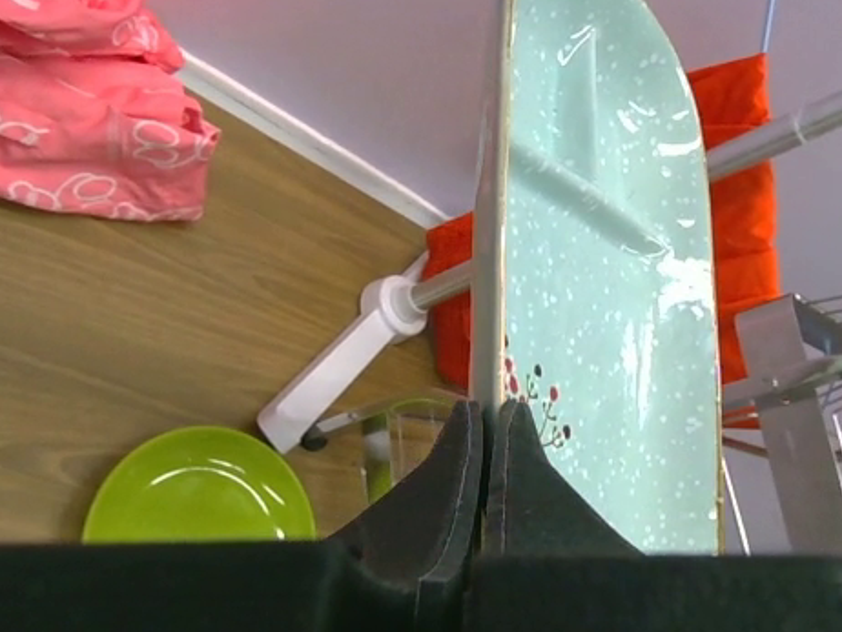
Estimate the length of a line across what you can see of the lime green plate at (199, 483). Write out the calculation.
Real size ≈ 12.4 cm
Edge pixels: (102, 485), (297, 482)
Size in the image = sqrt((297 - 102)^2 + (485 - 482)^2) = 195 px
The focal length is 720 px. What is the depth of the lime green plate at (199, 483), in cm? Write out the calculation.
Depth = focal length * real size / size in the image = 720 * 12.4 / 195 = 45.8 cm
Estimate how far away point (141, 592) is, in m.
0.032
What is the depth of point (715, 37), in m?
0.588
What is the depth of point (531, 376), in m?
0.191
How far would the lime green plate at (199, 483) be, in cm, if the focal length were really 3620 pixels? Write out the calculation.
Depth = focal length * real size / size in the image = 3620 * 12.4 / 195 = 230.2 cm
